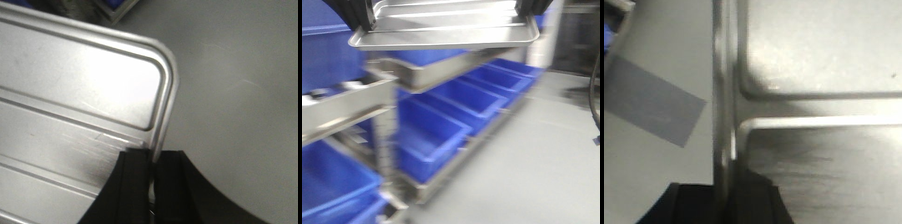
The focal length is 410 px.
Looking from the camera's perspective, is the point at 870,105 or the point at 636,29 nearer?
the point at 870,105

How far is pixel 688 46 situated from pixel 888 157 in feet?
2.78

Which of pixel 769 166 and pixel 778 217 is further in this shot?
pixel 769 166

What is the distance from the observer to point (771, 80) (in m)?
0.13

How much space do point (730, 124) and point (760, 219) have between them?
3.1cm

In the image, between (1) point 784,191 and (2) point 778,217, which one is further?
(1) point 784,191

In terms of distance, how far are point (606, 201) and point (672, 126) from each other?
233mm

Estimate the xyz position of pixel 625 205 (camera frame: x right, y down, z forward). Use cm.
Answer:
(-29.4, 21.5, 92.5)

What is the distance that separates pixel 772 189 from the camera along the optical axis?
0.338 feet

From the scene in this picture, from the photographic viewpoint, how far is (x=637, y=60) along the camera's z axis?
3.049 ft

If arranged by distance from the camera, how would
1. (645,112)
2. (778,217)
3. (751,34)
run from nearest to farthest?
1. (778,217)
2. (751,34)
3. (645,112)

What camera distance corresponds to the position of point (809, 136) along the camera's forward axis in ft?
0.44

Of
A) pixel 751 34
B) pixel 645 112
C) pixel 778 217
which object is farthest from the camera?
pixel 645 112

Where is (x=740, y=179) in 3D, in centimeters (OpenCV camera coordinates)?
(-0.3, 1.8, 10.8)

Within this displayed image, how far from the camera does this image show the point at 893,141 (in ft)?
0.46

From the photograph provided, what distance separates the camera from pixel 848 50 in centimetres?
13.4

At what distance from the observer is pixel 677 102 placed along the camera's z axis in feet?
3.09

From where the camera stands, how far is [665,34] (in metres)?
0.94

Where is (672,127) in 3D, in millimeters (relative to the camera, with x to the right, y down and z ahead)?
(-187, 36, 938)

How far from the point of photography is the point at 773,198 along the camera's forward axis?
0.10 m

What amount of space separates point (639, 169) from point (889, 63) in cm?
84.7

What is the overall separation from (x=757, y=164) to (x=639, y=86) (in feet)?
2.74
